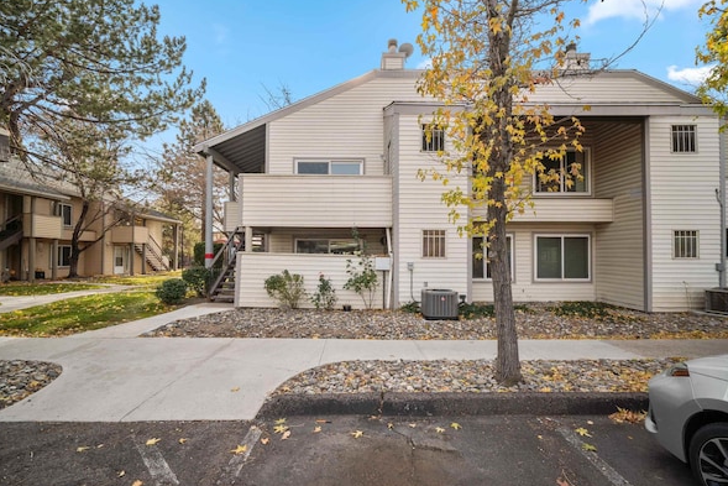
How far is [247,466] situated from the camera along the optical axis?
2.70m

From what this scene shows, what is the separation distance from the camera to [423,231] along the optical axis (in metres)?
9.51

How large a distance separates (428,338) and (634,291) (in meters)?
7.64

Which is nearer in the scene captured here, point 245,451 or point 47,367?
point 245,451

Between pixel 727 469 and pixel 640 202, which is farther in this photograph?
pixel 640 202

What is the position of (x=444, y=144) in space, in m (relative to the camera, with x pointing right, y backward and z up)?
(2.40, -9.58, 2.94)

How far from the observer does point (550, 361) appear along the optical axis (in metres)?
5.04

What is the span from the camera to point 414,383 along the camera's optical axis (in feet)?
13.6

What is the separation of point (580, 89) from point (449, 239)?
7650 mm

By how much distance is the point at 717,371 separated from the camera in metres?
2.42

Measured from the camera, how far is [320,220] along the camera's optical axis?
32.3 ft

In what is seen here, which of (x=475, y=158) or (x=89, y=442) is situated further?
(x=475, y=158)

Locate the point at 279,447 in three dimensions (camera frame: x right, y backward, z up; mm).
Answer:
(-790, -2983, -1922)

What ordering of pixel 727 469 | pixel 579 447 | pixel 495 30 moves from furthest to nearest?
pixel 495 30
pixel 579 447
pixel 727 469

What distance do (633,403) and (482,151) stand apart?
3432mm

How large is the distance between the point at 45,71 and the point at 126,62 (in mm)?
1882

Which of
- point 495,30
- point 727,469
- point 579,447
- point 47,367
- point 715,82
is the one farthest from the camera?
point 715,82

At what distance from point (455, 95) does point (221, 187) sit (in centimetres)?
2526

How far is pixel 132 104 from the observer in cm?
960

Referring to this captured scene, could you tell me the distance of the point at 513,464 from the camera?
275 centimetres

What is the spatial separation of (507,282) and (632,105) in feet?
30.0

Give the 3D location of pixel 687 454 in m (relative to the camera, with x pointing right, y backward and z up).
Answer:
(2.53, -2.47, -1.65)

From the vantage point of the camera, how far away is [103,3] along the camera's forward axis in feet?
27.3
